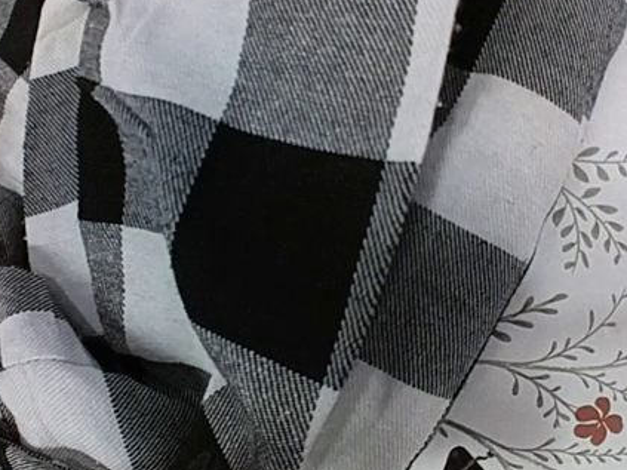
**Work out whether the spot at pixel 564,103 or the spot at pixel 46,11 is the more distant one.**
Farther: the spot at pixel 46,11

**In three-dimensional space, how far apart are the spot at pixel 25,371 and the spot at pixel 564,103 in metres?**
Around 0.15 m, point to point.

**please estimate depth for the spot at pixel 25,371
I need it in metres.**
Depth: 0.11 m.

**Given 0.3 m, is the spot at pixel 194,230 nearer the camera than that? (Y/N)**
Y

**Can you tell how far the spot at pixel 52,67 is from the camera in metres?**
Estimated at 0.13 m.

**Using depth, how far is the spot at pixel 46,11 from the spot at pixel 587,147 in metres?**
The distance is about 0.16 m.

**Compute the depth of the spot at pixel 191,101 in camera coordinates. I need it in metres.**
Somewhere near 0.11 m.

**Depth reading at the spot at pixel 587,147 in metres?**
Its depth is about 0.12 m.

